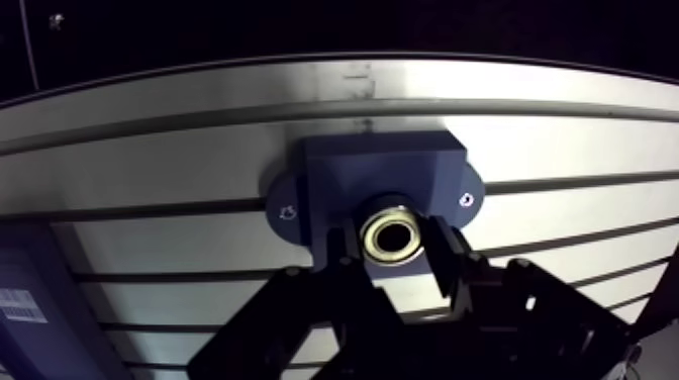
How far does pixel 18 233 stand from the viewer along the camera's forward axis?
0.18m

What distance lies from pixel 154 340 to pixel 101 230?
0.337 feet

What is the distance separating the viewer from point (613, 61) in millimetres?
179

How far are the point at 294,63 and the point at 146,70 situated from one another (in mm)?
73

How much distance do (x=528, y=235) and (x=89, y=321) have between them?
31.3 cm

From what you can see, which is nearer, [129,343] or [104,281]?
[104,281]

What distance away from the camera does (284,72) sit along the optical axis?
171 mm

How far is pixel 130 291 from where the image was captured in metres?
0.23

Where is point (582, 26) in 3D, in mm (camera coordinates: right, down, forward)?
(146, -94, 168)

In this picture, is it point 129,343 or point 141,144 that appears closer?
point 141,144

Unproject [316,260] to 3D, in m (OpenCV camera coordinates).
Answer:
(-0.004, 0.033, 0.192)

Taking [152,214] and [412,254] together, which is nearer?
[412,254]

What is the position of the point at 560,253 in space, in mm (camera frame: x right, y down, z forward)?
(174, 44, 247)

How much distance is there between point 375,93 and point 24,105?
0.623 feet

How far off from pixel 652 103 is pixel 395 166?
0.20 metres

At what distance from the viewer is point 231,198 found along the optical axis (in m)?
0.20

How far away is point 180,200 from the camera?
200mm

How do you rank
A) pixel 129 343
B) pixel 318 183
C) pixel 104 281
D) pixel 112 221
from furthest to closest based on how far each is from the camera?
1. pixel 129 343
2. pixel 104 281
3. pixel 112 221
4. pixel 318 183

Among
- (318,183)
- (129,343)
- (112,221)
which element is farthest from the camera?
(129,343)

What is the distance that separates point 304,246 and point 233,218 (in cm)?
4.2

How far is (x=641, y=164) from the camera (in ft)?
0.70

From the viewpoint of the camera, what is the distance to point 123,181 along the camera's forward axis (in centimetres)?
19.1

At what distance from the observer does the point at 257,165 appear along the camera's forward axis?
19.4cm
